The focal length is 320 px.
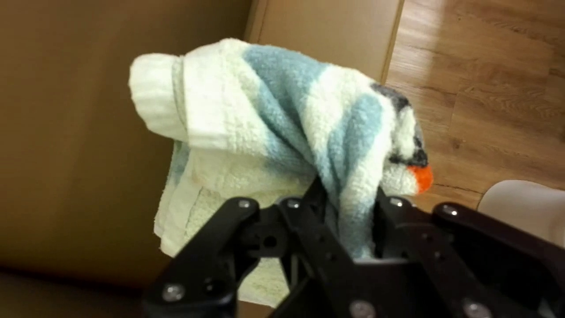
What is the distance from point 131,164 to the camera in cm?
43.1

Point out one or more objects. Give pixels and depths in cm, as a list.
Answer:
- towel (247, 101): 15.5 cm

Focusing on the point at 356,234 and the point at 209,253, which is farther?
the point at 356,234

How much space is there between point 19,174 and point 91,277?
0.17m

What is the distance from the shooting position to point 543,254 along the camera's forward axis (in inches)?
3.96

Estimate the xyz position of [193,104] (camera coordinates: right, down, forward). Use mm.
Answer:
(-42, -26, 150)

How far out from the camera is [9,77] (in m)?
0.42

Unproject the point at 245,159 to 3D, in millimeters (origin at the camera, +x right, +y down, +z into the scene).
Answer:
(-19, 0, 154)

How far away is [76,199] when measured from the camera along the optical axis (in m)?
0.43

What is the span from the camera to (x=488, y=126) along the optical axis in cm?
97.5

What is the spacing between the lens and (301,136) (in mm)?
150

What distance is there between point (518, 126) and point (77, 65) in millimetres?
1134

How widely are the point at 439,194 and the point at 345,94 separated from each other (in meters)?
0.93

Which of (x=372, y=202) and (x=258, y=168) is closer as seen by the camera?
(x=372, y=202)

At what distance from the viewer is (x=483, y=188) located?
0.97 meters

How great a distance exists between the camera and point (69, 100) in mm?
422

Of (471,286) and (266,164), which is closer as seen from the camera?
(471,286)

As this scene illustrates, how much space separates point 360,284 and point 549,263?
0.204ft
